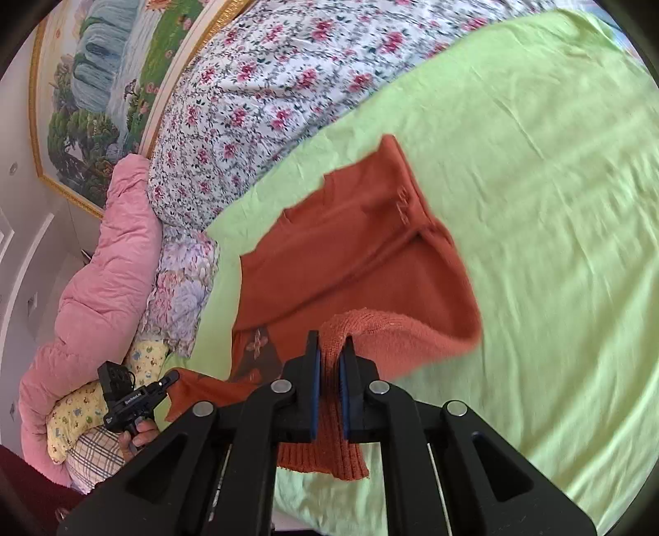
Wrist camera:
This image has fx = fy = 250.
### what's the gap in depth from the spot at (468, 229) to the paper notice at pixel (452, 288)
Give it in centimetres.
Not in the image

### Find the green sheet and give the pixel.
(536, 205)

